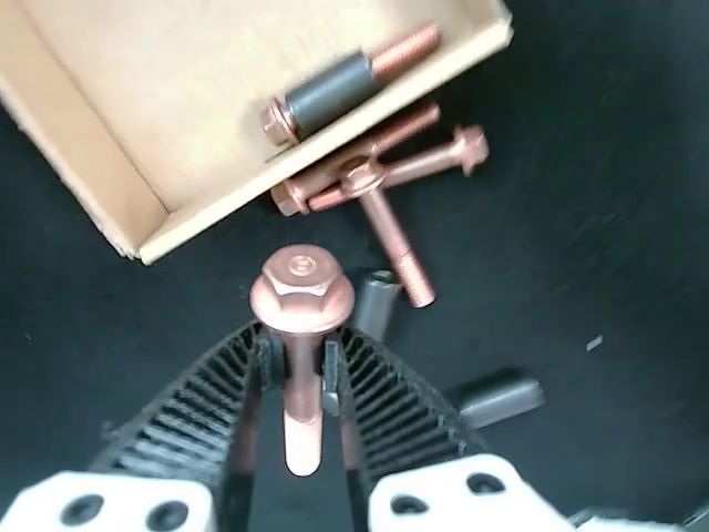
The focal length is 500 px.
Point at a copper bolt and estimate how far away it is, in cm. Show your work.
Position in the image: (291, 194)
Edges: (278, 206), (439, 115)
Apparent span = √((439 − 278)² + (206 − 115)²) = 185 px
Actual span ≈ 7.3 cm
Depth = focal length × actual span / apparent span = 500 × 7.3 / 185 = 19.7 cm
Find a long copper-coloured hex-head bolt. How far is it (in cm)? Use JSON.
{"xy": [362, 174], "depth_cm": 19.5}
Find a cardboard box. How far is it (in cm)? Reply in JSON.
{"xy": [136, 94], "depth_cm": 19.9}
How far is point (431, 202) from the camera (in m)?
0.21
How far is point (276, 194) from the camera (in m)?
0.20
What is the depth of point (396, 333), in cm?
22.9
